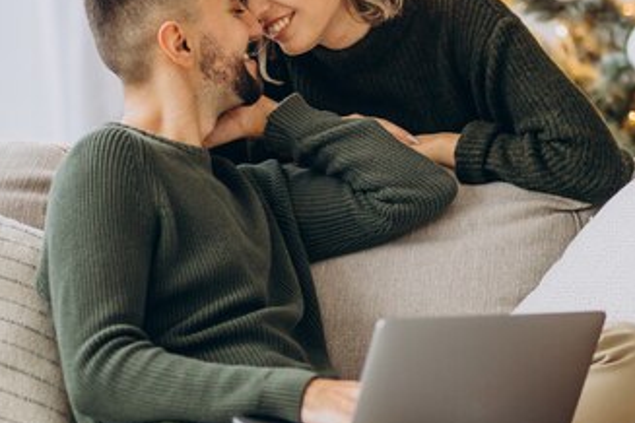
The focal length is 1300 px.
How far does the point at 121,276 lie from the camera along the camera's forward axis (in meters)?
1.50

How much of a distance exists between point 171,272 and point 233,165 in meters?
0.29

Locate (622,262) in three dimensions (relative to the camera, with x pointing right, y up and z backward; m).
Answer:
(0.42, -0.07, -1.76)

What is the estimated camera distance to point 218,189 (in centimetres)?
175

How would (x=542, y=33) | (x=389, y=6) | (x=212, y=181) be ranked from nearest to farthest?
(x=212, y=181), (x=389, y=6), (x=542, y=33)

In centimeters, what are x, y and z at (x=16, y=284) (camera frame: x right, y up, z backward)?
(-38, -9, -166)

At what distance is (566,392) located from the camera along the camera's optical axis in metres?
1.36

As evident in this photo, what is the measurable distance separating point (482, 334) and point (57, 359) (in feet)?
2.08

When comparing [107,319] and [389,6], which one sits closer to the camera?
[107,319]

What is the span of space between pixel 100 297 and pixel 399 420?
408mm

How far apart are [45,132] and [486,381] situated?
2652 mm

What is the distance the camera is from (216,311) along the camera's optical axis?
1615 mm

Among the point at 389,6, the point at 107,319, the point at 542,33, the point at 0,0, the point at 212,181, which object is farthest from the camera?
the point at 542,33

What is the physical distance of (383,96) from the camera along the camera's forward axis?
2.15 meters

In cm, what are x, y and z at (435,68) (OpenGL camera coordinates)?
(19, 23, -210)

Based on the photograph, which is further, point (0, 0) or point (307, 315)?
point (0, 0)

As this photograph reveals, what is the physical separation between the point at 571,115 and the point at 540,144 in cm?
7

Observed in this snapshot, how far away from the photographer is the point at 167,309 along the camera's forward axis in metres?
1.60

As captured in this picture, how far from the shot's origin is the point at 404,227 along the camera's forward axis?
190 cm

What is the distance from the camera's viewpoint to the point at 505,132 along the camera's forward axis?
2.06m

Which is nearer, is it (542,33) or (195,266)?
(195,266)

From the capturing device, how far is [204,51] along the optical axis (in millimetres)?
1841

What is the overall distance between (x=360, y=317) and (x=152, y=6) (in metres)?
0.53
